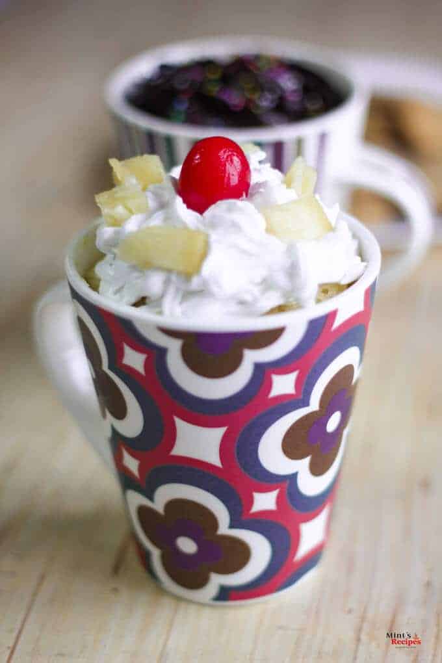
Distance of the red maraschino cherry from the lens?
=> Around 35 cm.
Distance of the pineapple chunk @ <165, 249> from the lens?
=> Around 33 cm.
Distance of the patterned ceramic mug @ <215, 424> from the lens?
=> Around 34 cm.
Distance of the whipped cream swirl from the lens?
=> Around 33 cm.
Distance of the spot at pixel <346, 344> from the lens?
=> Around 34 cm.
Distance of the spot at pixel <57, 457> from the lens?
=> Around 45 cm.
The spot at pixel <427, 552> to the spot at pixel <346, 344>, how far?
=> My estimate is 9 cm.
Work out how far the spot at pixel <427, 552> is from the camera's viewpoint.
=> It's roughly 40 cm from the lens.
